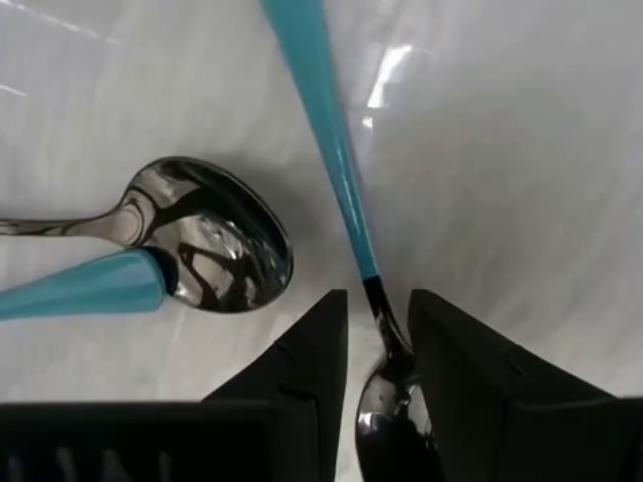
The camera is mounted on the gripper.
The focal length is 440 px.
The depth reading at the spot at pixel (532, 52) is 3.3 inches.
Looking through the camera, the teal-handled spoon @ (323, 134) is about 3.8 inches away.
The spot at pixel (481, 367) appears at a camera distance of 2.6 inches.
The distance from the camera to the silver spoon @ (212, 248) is 4.1 inches.
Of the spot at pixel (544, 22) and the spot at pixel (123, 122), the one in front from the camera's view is the spot at pixel (544, 22).
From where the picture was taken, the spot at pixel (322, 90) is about 3.7 inches away.
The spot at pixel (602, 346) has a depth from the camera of 3.7 inches.
